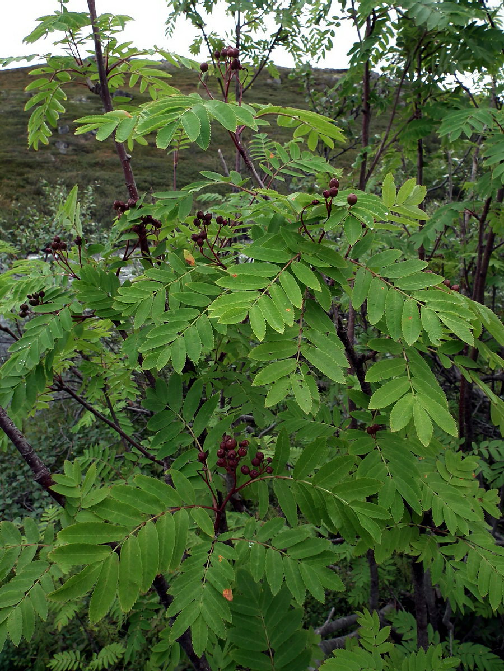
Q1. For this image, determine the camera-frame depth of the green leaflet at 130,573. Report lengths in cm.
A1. Roughly 26.8 cm

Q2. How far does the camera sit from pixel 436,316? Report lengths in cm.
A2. Roughly 30.2 cm

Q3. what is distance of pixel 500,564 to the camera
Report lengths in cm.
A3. Roughly 37.2 cm

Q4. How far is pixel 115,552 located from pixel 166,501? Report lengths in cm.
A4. Roughly 4.3 cm

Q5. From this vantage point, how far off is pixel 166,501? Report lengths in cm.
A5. Roughly 30.5 cm

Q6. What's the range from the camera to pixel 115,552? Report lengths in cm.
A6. Roughly 27.4 cm

